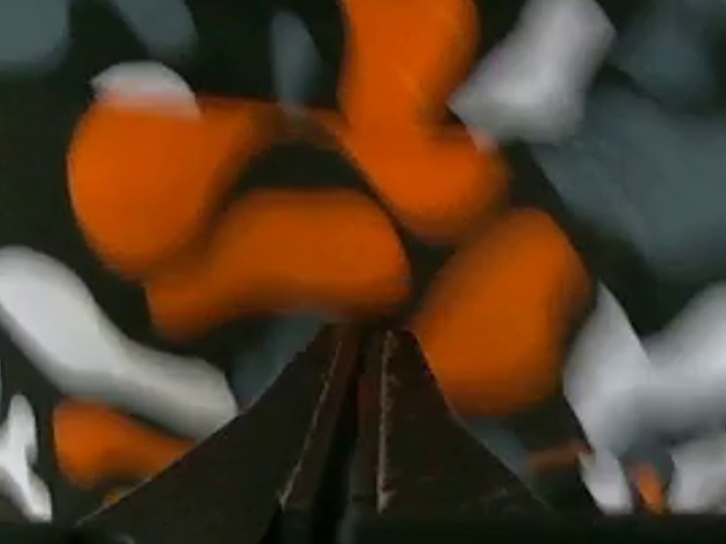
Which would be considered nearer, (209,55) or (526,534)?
(526,534)

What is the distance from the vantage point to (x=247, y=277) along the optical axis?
7.22 inches

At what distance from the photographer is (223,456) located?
96 millimetres

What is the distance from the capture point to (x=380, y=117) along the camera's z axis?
0.175 m

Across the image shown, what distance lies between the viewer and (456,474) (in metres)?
0.090

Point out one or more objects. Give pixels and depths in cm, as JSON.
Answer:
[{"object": "fabric", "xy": [451, 60], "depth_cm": 17.1}]

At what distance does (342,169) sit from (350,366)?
0.201 ft

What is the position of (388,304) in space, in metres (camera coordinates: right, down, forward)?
(0.004, 0.005, 0.181)

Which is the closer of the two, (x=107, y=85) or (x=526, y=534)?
(x=526, y=534)

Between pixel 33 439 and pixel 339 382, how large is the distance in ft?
0.346

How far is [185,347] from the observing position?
19.0 centimetres

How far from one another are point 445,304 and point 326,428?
81 millimetres

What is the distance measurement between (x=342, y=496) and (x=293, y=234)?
0.318 feet

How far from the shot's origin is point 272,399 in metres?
0.112

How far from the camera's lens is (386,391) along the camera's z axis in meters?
0.114

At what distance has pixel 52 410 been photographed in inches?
7.78

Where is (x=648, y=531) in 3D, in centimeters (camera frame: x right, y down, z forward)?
(0.9, 0.8, 3.4)
